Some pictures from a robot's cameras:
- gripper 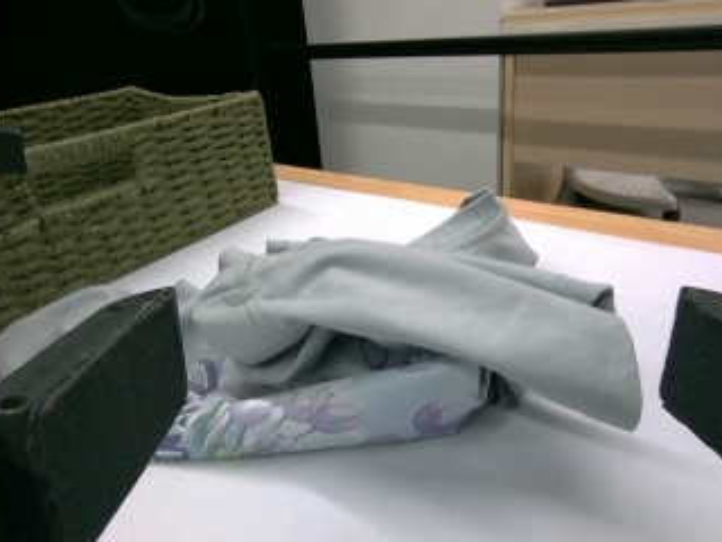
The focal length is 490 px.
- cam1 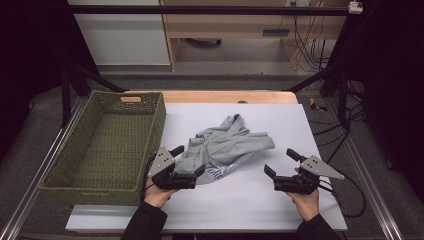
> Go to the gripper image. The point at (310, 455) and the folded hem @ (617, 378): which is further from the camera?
Of the point at (310, 455) and the folded hem @ (617, 378), the more remote from the camera is the point at (310, 455).
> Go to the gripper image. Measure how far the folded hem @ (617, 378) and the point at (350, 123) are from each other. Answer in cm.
A string stretched from the folded hem @ (617, 378) to the point at (350, 123) would measure 163.7 cm.
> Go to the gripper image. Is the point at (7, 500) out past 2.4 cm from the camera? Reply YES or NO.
YES
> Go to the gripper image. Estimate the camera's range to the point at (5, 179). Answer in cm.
The distance between the lens and the point at (5, 179) is 35.5 cm.
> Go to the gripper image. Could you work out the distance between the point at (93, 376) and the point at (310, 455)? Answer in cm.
Measured in 3D, the distance from the point at (93, 376) to the point at (310, 455) is 18.6 cm.
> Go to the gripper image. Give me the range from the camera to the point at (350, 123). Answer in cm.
The camera is separated from the point at (350, 123) by 171.9 cm.
